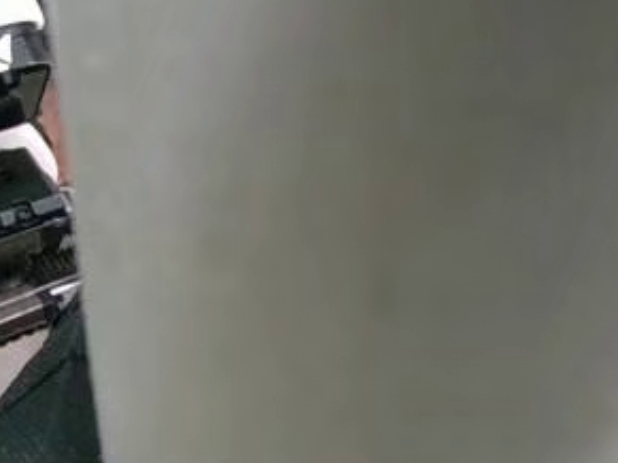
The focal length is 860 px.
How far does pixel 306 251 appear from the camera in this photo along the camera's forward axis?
0.169 feet

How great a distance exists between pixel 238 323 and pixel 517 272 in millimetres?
17

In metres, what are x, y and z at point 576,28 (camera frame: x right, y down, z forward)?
(0.014, -0.010, 0.044)

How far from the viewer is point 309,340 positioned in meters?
0.05

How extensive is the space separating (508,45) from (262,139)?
0.047 ft

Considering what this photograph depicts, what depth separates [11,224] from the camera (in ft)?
0.83

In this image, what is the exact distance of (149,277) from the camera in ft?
0.19

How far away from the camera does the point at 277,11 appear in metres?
0.05

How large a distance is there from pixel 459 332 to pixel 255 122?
0.02 metres

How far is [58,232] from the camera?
0.26 metres

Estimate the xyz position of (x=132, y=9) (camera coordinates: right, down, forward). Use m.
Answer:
(-0.010, -0.013, 0.048)

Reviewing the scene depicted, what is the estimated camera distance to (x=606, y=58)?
0.04 meters

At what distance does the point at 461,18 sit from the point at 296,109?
10mm

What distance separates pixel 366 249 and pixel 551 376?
0.01 metres

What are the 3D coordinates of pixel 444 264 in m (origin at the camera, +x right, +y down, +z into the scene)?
(0.008, 0.002, 0.051)

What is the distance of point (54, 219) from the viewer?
26.0cm

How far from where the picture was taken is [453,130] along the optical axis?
47 mm
